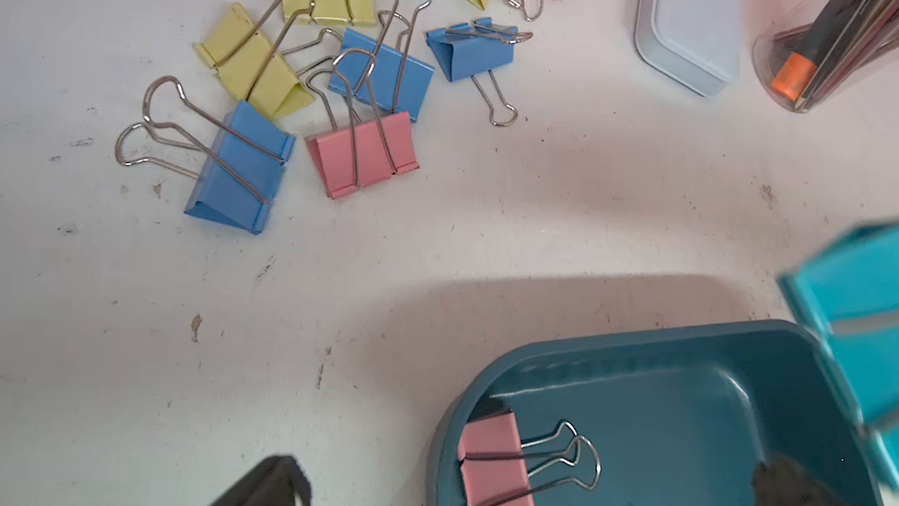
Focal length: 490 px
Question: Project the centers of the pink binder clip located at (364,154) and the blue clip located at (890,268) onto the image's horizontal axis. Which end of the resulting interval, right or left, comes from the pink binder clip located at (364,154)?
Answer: left

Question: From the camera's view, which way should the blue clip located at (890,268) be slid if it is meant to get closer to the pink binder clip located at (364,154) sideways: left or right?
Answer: left

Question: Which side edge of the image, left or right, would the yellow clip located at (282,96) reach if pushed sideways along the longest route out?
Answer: right

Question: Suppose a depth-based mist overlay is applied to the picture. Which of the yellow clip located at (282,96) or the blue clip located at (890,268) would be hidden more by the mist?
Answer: the yellow clip

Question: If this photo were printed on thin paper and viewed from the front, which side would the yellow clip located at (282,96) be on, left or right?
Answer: left

